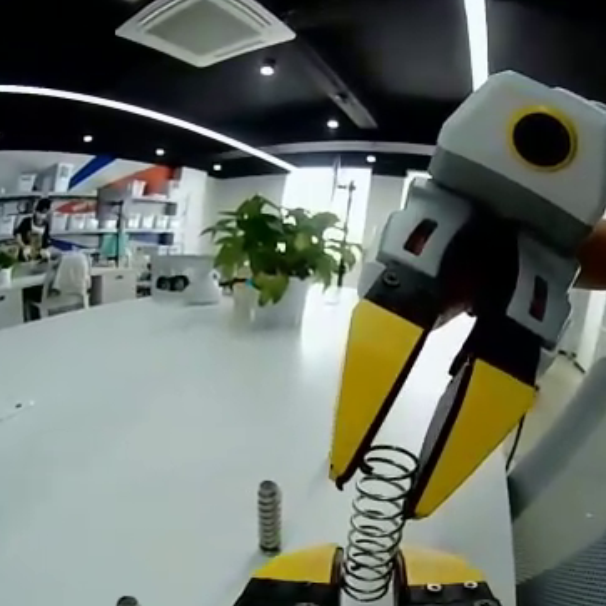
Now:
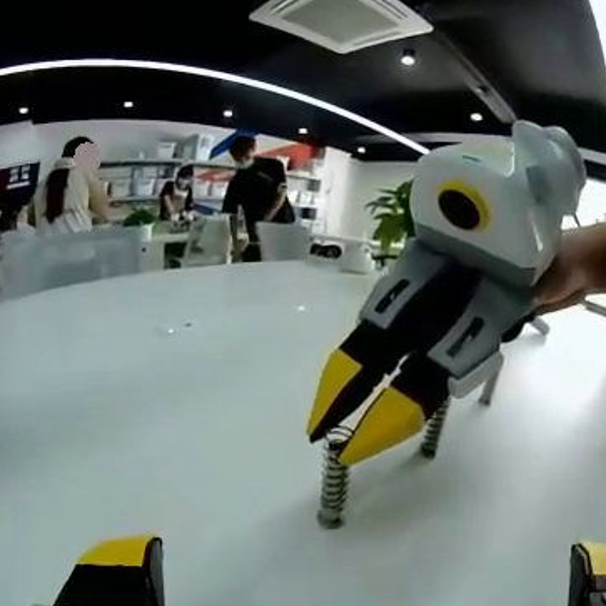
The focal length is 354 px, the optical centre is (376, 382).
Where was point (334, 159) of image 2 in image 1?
[191, 179]
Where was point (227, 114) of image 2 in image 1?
[87, 139]
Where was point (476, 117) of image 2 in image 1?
[333, 125]
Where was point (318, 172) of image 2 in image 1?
[174, 195]
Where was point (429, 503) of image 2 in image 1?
out of view
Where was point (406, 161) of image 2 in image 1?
[262, 174]
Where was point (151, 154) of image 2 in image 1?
[12, 188]
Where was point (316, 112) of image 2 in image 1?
[174, 131]
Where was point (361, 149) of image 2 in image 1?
[217, 167]
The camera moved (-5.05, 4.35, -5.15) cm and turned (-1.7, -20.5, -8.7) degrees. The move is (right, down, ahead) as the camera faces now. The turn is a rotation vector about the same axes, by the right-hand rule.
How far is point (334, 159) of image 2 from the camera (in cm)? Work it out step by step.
In image 1: (191, 179)
Lens distortion: too large to triangulate
Depth by eye ~ 555.3 cm
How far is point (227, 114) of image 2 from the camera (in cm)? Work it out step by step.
In image 1: (87, 139)
Lens distortion: too large to triangulate
Depth by eye ~ 379.6 cm
